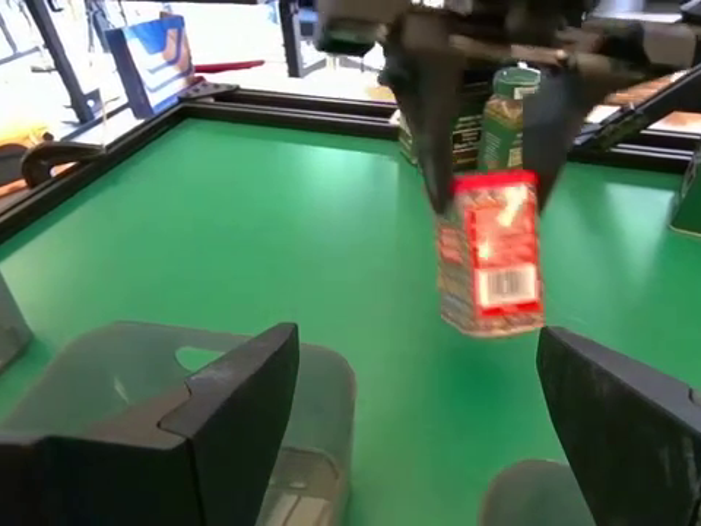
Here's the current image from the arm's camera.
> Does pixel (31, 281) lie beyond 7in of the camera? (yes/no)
yes
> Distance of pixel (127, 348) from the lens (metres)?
about 0.226m
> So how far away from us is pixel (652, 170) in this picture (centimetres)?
about 46.8cm
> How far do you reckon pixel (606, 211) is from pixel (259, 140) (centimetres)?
about 38.8cm
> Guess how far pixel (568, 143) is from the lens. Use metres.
about 0.233m
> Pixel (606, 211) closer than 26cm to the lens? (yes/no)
no
